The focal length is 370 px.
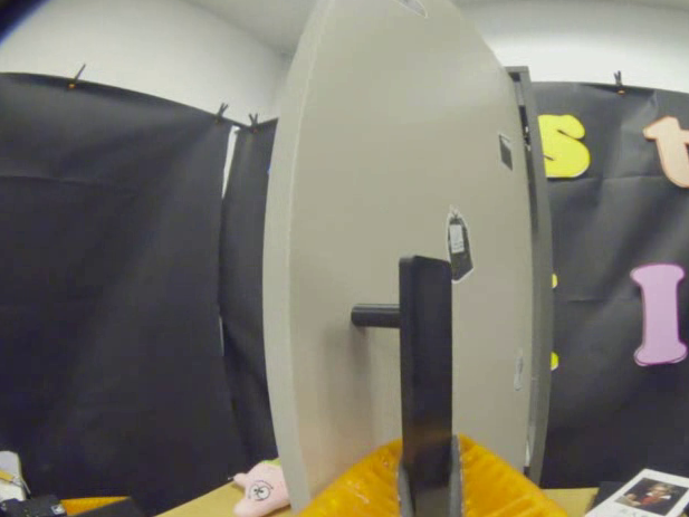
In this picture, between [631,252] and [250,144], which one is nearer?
[631,252]

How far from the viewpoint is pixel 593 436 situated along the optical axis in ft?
1.002

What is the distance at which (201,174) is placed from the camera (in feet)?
2.257

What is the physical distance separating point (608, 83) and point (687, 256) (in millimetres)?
321

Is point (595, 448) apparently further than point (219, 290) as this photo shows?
No

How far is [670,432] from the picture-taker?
248mm

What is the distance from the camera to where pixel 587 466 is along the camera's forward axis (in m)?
0.298

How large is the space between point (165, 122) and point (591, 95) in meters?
0.710

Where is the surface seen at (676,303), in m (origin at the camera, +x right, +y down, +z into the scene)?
(0.376, 0.046, 0.278)

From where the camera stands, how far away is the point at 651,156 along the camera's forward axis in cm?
32.3

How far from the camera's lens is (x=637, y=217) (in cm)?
32.8

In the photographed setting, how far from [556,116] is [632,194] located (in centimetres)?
16.7

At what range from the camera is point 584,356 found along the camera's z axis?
336mm

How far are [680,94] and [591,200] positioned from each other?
271 mm

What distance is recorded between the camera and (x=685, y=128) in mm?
291

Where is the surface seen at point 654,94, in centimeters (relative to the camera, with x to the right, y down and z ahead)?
(41.8, -30.2, 32.3)
